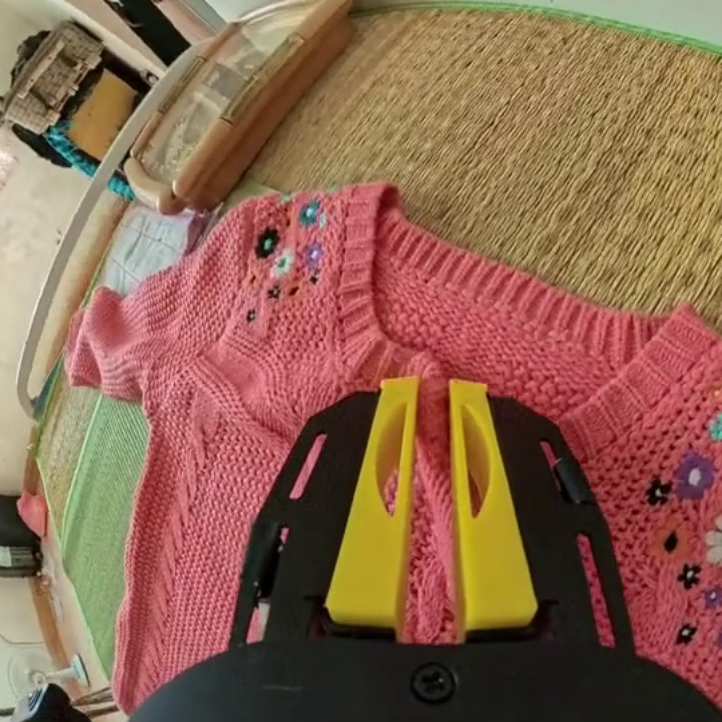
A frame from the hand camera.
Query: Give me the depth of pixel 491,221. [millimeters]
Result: About 203 millimeters
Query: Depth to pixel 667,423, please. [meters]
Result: About 0.116 meters
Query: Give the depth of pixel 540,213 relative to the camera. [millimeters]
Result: About 186 millimeters
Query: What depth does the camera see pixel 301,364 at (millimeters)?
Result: About 238 millimeters
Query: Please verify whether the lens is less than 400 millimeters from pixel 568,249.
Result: Yes
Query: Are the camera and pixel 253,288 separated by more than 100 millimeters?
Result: Yes
